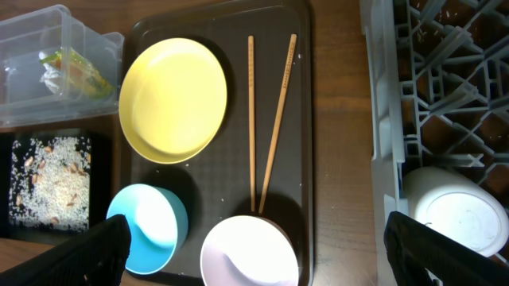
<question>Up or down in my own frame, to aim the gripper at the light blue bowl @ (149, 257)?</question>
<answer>You'd move down.</answer>
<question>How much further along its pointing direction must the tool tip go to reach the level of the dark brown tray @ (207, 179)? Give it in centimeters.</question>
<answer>I'd say 24.0 centimeters.</answer>
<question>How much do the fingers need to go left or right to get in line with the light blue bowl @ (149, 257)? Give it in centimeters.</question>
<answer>Should be 14.7 centimeters left.</answer>
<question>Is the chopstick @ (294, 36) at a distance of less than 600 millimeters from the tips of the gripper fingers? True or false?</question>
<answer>true</answer>
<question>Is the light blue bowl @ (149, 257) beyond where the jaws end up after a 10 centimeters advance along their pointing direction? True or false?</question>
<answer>true</answer>
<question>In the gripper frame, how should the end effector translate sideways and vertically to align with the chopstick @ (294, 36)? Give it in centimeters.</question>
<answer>It's 5.4 centimeters right and 5.7 centimeters up.</answer>
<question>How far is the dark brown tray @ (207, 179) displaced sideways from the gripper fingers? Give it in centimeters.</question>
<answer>My estimate is 6.5 centimeters left.</answer>
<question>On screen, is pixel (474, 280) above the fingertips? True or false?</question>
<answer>False.</answer>
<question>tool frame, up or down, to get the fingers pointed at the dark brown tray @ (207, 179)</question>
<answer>You'd move down.</answer>
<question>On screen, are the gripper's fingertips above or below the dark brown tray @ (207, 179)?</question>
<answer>In the camera image, the gripper's fingertips are below the dark brown tray @ (207, 179).</answer>
